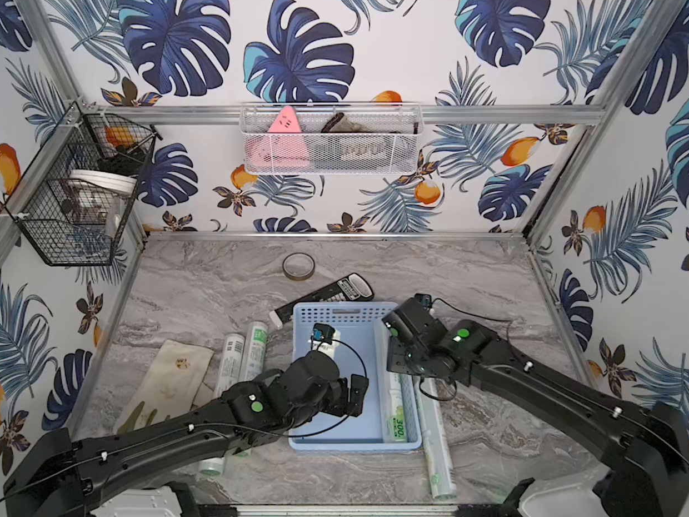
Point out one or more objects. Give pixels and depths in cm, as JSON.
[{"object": "pink triangular item", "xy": [284, 147], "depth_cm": 88.6}, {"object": "white bowl in wire basket", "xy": [83, 184], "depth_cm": 79.4}, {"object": "brown item in mesh basket", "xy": [339, 123], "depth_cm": 91.9}]
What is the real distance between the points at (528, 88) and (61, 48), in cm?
100.4
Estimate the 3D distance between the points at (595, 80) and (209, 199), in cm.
98.9
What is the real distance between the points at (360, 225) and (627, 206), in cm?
65.1
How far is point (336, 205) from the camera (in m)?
1.21
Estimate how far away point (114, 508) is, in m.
0.52
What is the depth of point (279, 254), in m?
1.19
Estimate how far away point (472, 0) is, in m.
0.80
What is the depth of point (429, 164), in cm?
110.0
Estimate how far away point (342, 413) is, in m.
0.68
